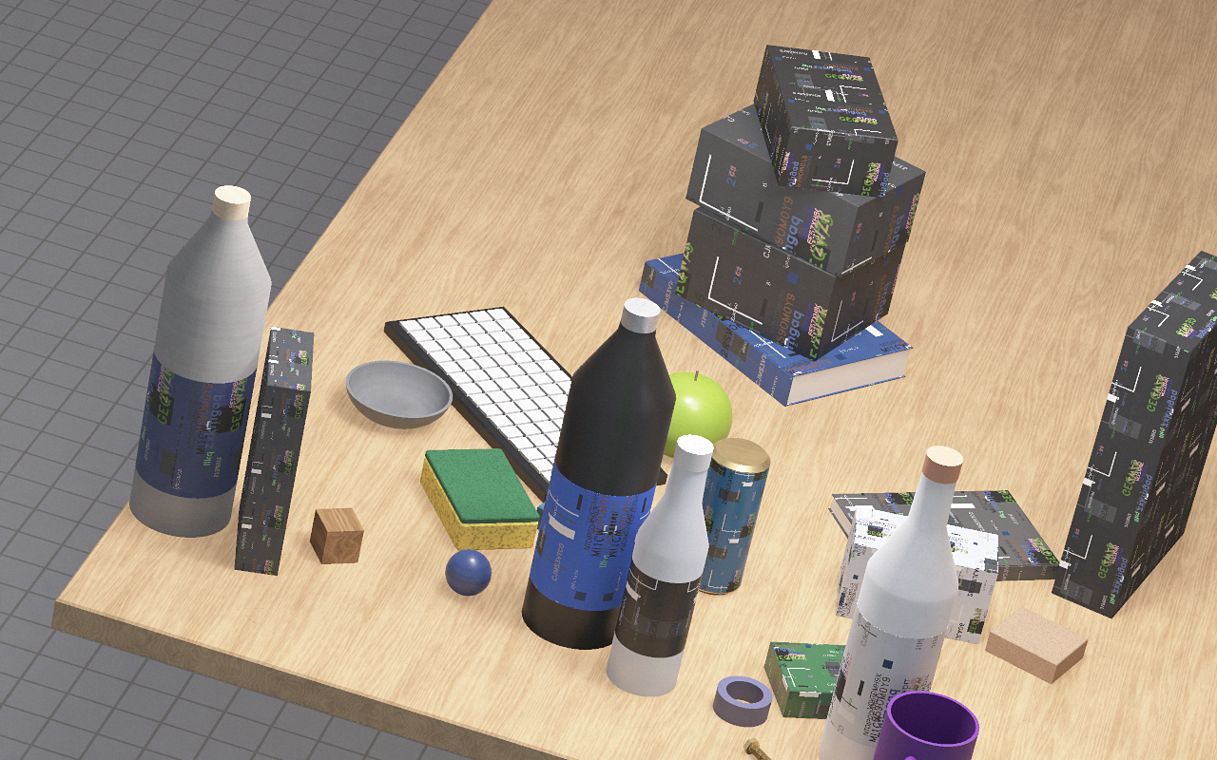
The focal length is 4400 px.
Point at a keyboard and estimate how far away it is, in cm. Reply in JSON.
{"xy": [496, 383], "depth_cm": 403.4}
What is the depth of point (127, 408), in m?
5.071
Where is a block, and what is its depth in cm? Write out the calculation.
Location: (337, 536)
Edges: (337, 508), (337, 563)
Apparent span = 563 − 508 = 55 px
Actual span ≈ 4.7 cm
Depth = focal length × actual span ÷ apparent span = 4400 × 4.7 ÷ 55 = 376.0 cm
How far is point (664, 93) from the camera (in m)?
4.657
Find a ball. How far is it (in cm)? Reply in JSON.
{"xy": [468, 572], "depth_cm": 372.3}
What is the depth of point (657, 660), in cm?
365.0
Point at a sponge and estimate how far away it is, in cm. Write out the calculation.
Location: (479, 499)
Edges: (430, 500), (529, 498)
Apparent span = √((529 − 430)² + (500 − 498)²) = 99 px
Actual span ≈ 8.7 cm
Depth = focal length × actual span ÷ apparent span = 4400 × 8.7 ÷ 99 = 386.7 cm
